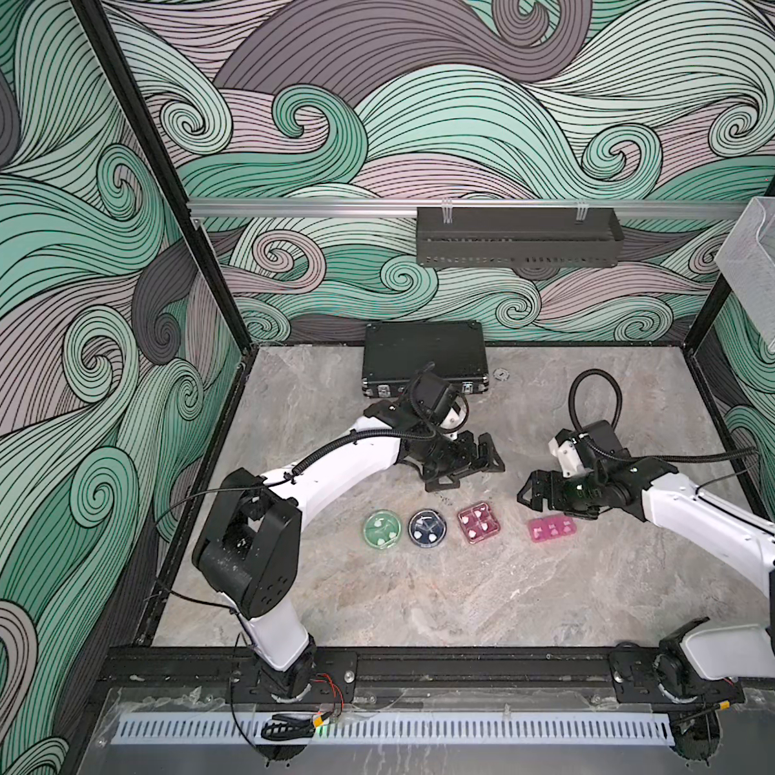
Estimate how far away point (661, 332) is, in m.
1.263
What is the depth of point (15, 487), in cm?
61.4
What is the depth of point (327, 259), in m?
1.095
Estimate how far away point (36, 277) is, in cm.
64.4
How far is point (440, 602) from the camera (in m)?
0.829
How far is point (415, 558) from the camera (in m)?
0.878
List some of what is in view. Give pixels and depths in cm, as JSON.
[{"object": "round green pillbox", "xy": [382, 528], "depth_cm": 90.3}, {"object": "dark pink square pillbox", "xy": [478, 522], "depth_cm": 91.1}, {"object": "round dark blue pillbox", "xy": [425, 528], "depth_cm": 90.4}, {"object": "black hard carrying case", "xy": [451, 354], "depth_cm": 115.4}]
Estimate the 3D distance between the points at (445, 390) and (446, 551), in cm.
35.4
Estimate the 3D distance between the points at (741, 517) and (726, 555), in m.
0.045
